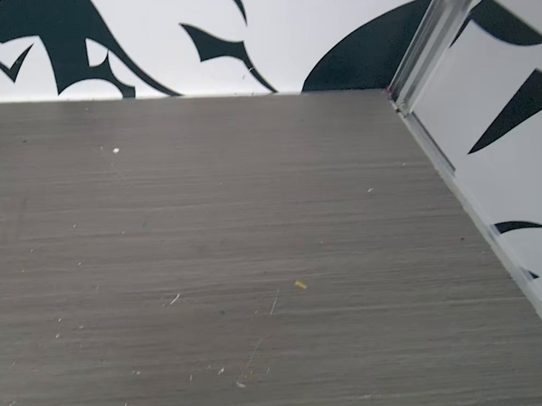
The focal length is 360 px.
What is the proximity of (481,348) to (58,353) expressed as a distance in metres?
0.36

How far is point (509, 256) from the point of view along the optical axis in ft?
1.72

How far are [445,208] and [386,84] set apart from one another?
0.26m

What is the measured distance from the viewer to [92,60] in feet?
1.60

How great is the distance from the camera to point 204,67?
0.55m

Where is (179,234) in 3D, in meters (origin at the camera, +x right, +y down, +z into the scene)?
(-0.098, 0.031, 0.374)

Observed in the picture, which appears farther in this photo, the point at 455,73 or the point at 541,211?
the point at 455,73

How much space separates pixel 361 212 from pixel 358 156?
93 mm

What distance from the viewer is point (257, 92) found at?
605 mm

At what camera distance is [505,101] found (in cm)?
53.3

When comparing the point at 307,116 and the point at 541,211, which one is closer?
the point at 541,211

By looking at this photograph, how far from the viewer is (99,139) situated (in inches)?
17.32

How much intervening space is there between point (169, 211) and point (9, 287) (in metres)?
0.18

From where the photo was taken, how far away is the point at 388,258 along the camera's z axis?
0.42 metres

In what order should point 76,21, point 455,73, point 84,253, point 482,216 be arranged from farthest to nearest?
point 455,73
point 482,216
point 76,21
point 84,253

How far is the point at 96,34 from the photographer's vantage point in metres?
0.47

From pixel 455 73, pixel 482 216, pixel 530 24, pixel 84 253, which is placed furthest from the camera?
pixel 455 73

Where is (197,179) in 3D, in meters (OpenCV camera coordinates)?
(-0.090, -0.026, 0.432)

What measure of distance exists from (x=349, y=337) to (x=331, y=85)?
406 mm

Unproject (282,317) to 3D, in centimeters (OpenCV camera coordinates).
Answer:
(0.7, 9.8, 34.2)

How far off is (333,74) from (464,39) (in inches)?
6.14

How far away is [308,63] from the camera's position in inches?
23.66
